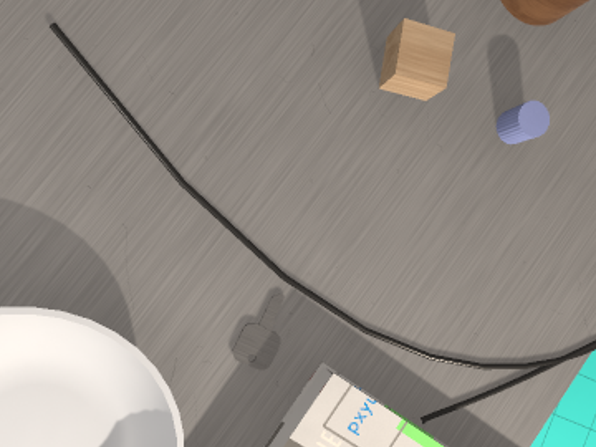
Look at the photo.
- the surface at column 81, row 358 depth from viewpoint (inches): 11
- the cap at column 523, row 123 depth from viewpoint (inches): 12
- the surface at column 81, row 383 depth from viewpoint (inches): 11
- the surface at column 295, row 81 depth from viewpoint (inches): 12
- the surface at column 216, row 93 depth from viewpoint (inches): 12
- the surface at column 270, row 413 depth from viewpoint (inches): 12
